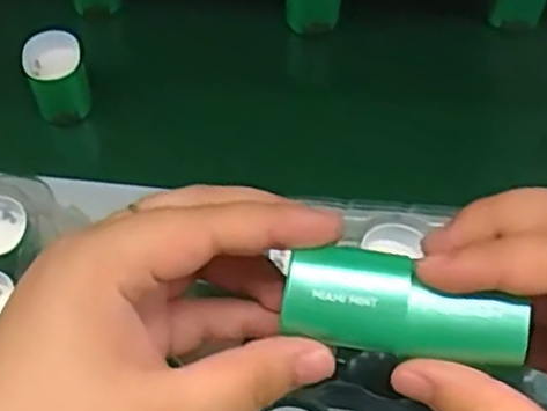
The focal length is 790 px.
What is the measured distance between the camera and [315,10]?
1.416ft

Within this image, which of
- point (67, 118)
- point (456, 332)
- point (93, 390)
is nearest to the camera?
point (93, 390)

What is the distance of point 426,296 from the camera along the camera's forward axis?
0.766ft

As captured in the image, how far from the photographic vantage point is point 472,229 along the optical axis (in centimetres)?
23.8

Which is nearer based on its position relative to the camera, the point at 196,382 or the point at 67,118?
the point at 196,382

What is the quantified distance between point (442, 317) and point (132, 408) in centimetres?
9.3

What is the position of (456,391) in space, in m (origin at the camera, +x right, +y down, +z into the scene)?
(0.053, 0.054, 0.233)

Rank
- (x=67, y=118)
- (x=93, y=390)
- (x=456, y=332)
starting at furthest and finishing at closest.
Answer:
1. (x=67, y=118)
2. (x=456, y=332)
3. (x=93, y=390)

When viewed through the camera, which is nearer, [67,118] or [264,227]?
[264,227]

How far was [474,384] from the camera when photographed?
231 mm

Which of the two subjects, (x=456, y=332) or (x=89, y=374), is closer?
(x=89, y=374)

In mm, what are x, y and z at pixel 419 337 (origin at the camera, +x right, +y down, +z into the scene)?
(42, 39, 234)

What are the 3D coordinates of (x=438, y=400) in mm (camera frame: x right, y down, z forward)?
(49, 57, 235)

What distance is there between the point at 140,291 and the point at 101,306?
0.01 m

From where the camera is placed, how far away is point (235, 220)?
229 mm

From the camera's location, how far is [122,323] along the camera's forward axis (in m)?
0.22

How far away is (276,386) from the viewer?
0.748 ft

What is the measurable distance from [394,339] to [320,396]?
62mm

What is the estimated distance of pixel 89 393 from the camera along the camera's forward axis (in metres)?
0.21

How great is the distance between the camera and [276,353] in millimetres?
229

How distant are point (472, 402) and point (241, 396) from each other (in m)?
0.07

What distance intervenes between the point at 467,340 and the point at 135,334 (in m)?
0.10
